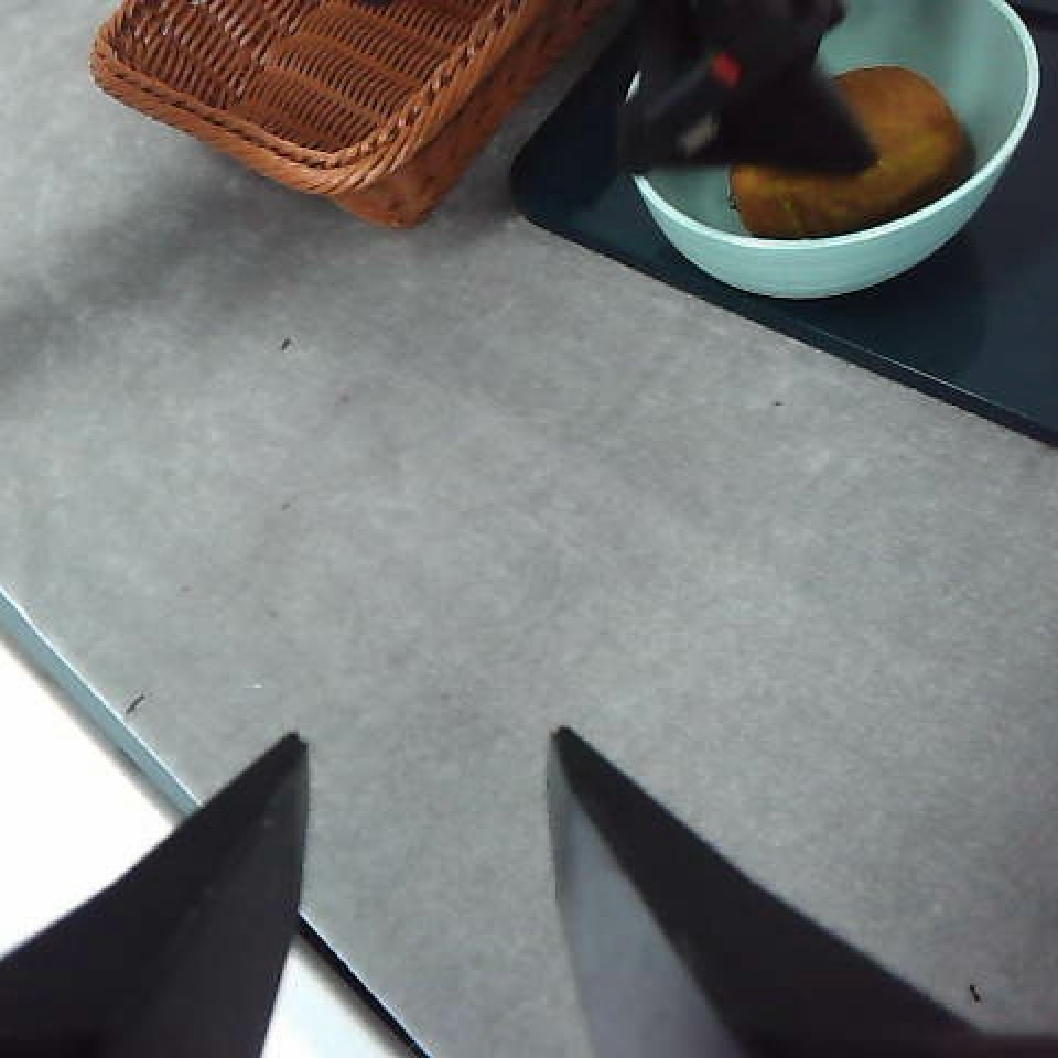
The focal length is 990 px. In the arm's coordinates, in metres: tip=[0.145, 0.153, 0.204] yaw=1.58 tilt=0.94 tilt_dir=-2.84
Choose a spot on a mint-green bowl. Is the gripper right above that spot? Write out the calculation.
Mint-green bowl: pixel (970, 45)
Where the gripper would land: (663, 950)
Offset right in the image: about 0.131 m
Offset up in the image: about 0.254 m
Image right, in the arm's axes = (cos(yaw), sin(yaw)) = (cos(1.58), sin(1.58)) = (-0.009, 1.000)
Image up, in the arm's axes = (-sin(yaw), cos(yaw)) = (-1.000, -0.009)
Move = offset right * image right + offset up * image up = 0.131 * (-0.009, 1.000) + 0.254 * (-1.000, -0.009) = (-0.255, 0.129) m
Goal = tip + move = (0.145, 0.153) + (-0.255, 0.129) = (-0.110, 0.282) m
Length of the move = sqrt((-0.255)^2 + 0.129^2) = 0.286 m
Lined up (within 0.02 m)? 0.286 >= 0.02, so no
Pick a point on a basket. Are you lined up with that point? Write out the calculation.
Basket: pixel (364, 104)
Where the gripper would land: (663, 950)
Offset right in the image: about -0.091 m
Offset up in the image: about 0.353 m
Image right, in the arm's axes = (cos(yaw), sin(yaw)) = (cos(1.58), sin(1.58)) = (-0.009, 1.000)
Image up, in the arm's axes = (-sin(yaw), cos(yaw)) = (-1.000, -0.009)
Move = offset right * image right + offset up * image up = -0.091 * (-0.009, 1.000) + 0.353 * (-1.000, -0.009) = (-0.352, -0.094) m
Goal = tip + move = (0.145, 0.153) + (-0.352, -0.094) = (-0.207, 0.059) m
Length of the move = sqrt((-0.352)^2 + (-0.094)^2) = 0.364 m
Lined up (within 0.02 m)? 0.364 >= 0.02, so no
